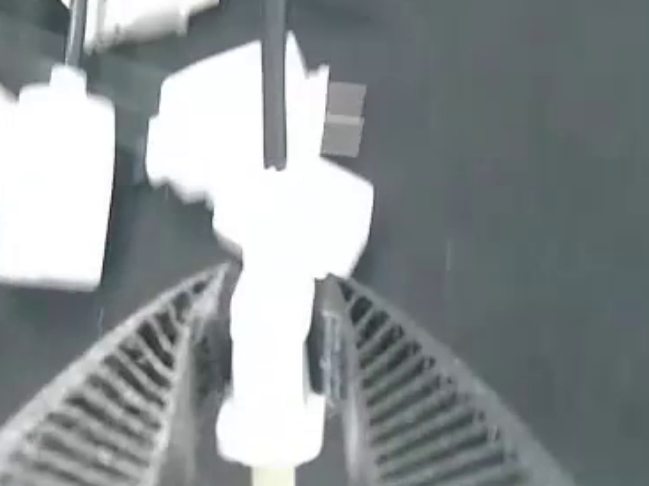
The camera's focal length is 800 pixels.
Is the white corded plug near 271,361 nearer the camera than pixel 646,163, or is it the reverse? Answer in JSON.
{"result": "white corded plug near 271,361"}

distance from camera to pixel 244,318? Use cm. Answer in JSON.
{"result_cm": 12.2}

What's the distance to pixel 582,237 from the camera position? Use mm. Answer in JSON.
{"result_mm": 308}

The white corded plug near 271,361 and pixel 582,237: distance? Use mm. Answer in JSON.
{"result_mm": 213}

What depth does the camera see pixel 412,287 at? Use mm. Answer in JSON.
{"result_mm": 290}

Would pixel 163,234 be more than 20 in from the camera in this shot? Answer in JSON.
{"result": false}

